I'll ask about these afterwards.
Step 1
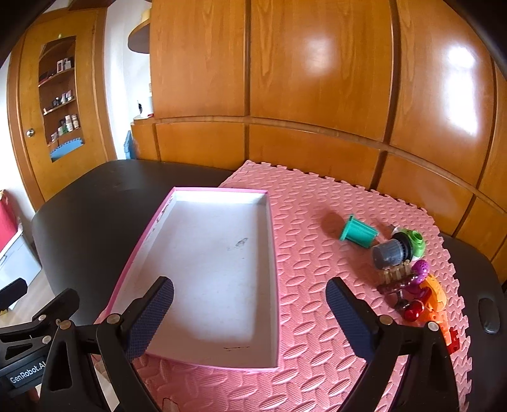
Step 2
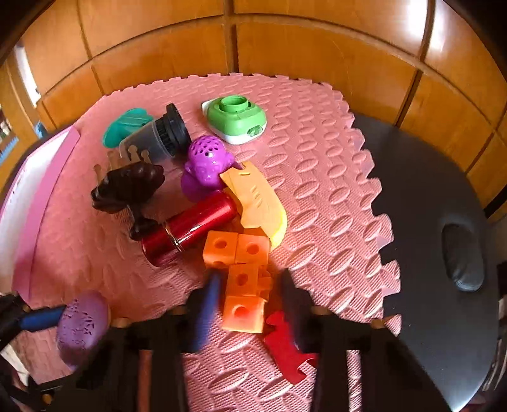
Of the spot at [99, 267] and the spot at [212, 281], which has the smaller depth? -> Closer: the spot at [212, 281]
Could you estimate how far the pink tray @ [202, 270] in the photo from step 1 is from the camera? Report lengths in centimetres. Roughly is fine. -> It's roughly 25cm from the lens.
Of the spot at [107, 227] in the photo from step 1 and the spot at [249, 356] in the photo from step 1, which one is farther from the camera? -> It would be the spot at [107, 227] in the photo from step 1.
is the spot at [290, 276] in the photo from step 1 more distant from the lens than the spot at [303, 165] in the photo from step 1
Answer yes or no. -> No
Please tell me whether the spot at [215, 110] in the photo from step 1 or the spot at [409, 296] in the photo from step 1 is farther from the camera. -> The spot at [215, 110] in the photo from step 1 is deeper.
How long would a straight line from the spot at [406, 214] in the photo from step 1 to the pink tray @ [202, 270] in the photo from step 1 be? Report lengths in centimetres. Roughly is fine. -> The distance is about 48cm.
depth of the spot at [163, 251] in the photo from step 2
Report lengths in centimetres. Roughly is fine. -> 12cm from the camera.
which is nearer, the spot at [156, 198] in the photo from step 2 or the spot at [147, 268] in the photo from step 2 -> The spot at [147, 268] in the photo from step 2 is nearer the lens.
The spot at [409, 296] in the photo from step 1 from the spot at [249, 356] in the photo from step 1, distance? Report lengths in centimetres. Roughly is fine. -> That's roughly 25cm.
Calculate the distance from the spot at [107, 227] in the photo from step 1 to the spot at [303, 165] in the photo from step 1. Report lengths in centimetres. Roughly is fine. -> Somewhere around 52cm.
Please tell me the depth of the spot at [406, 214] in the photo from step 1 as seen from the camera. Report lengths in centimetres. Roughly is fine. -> 37cm, roughly.
